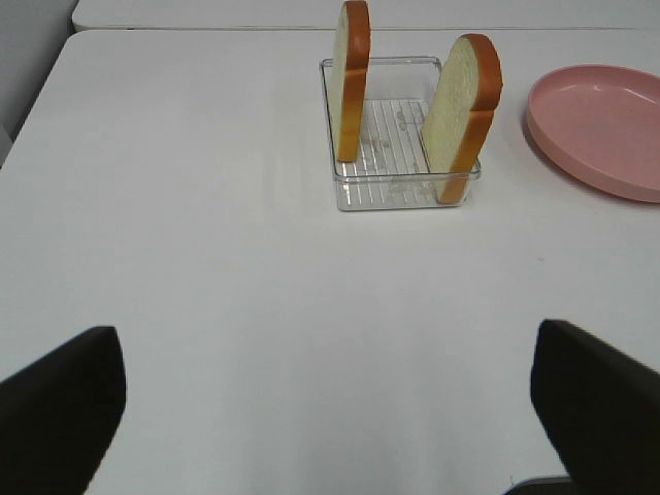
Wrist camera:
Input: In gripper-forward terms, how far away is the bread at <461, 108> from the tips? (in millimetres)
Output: 341 millimetres
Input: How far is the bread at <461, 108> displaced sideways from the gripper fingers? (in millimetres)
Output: Right: 119 millimetres
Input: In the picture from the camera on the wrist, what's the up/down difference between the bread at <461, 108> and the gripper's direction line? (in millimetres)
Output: Up: 10 millimetres
